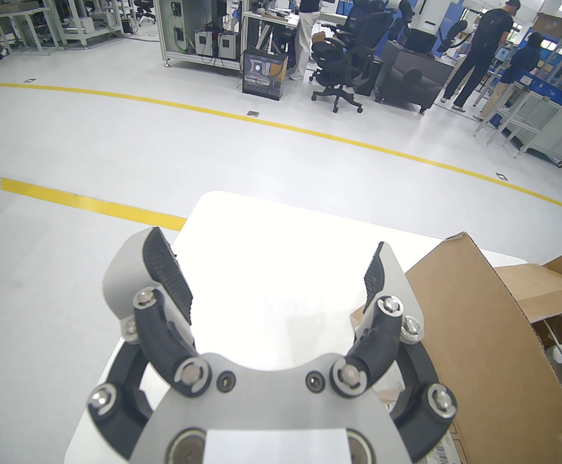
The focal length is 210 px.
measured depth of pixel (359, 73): 239.1cm
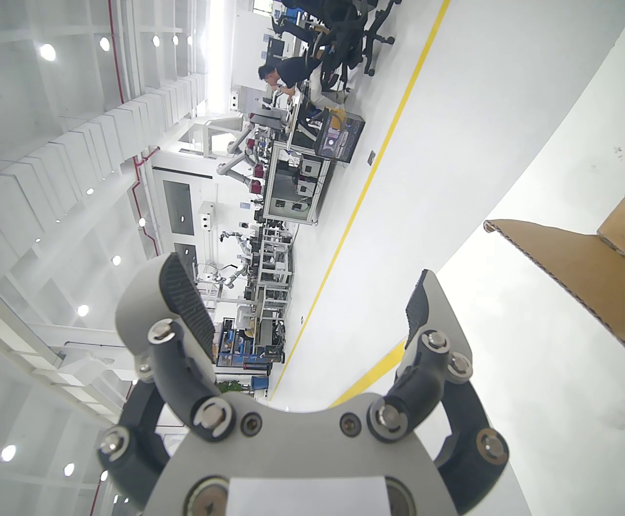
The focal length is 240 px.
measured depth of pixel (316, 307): 333.2cm
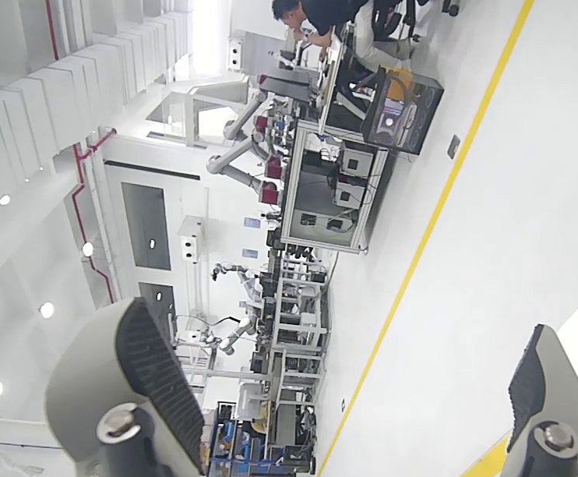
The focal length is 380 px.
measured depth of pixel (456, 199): 207.9cm
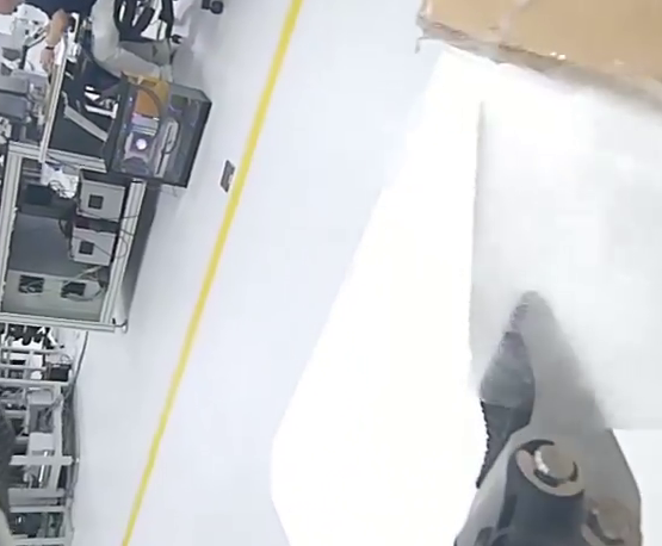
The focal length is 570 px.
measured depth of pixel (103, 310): 358.9cm
